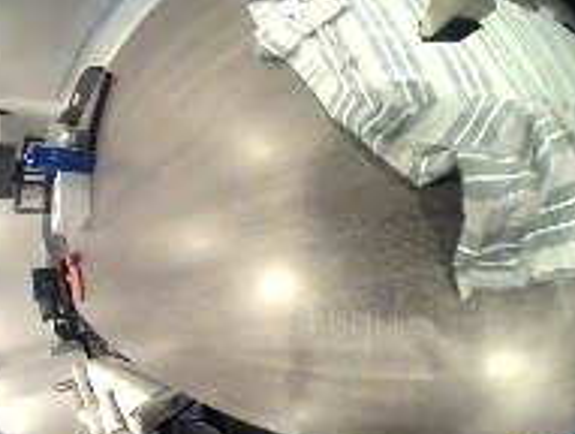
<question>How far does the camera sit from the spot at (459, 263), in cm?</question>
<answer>13.2 cm.</answer>
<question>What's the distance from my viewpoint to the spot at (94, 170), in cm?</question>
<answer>57.8 cm.</answer>
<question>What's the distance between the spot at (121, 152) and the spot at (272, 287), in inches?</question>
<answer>19.8 in.</answer>
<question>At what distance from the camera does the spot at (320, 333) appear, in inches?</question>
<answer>7.7 in.</answer>
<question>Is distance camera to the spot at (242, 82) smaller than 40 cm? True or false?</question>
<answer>True.</answer>
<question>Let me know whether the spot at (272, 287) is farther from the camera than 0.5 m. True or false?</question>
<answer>False.</answer>
